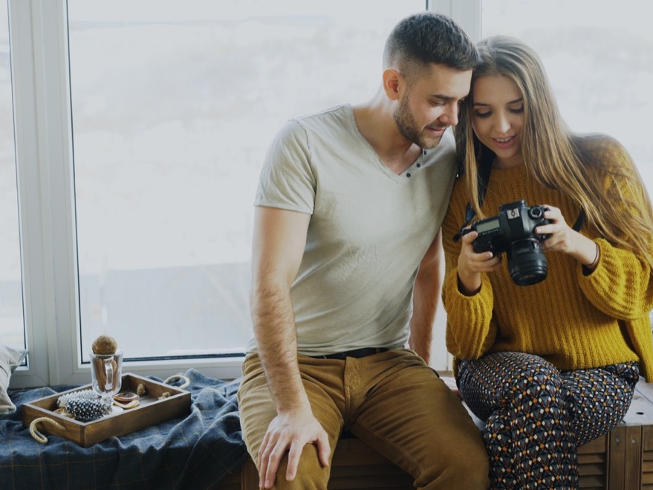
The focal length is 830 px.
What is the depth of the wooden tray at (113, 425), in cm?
193.4
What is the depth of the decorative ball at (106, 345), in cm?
196.4
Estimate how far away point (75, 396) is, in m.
1.951
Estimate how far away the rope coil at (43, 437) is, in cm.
185.8
